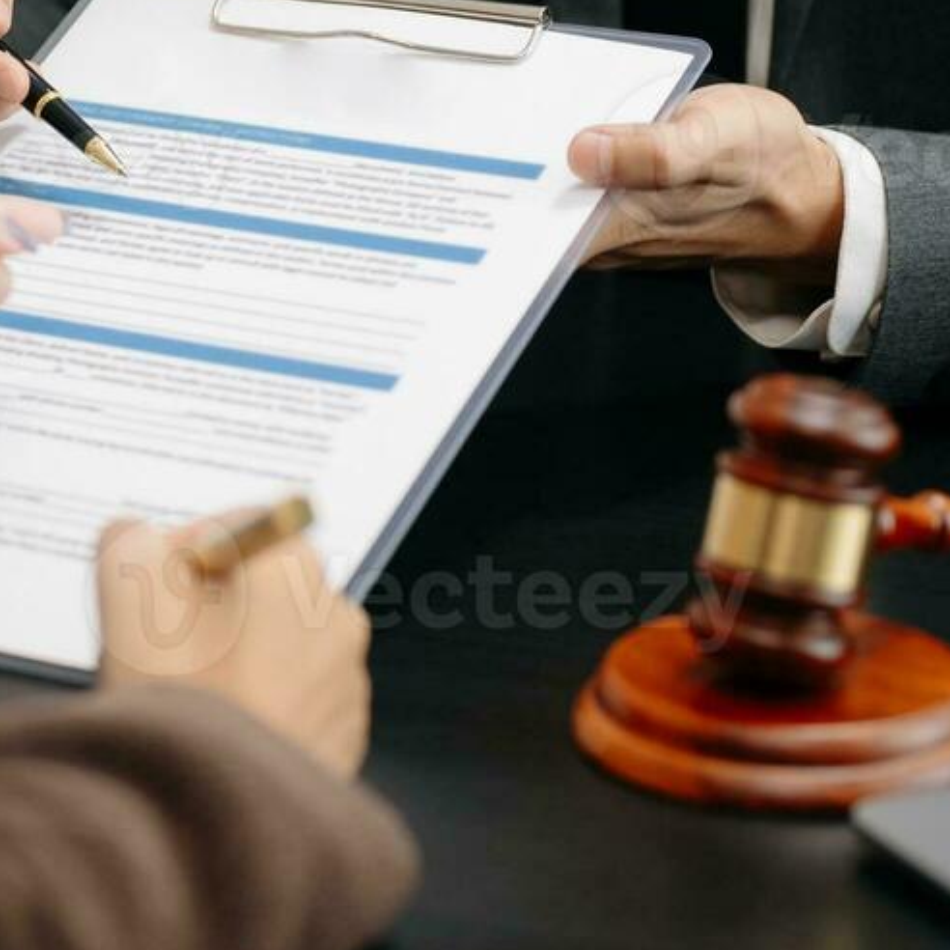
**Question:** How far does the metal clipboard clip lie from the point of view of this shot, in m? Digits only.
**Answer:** 1.34

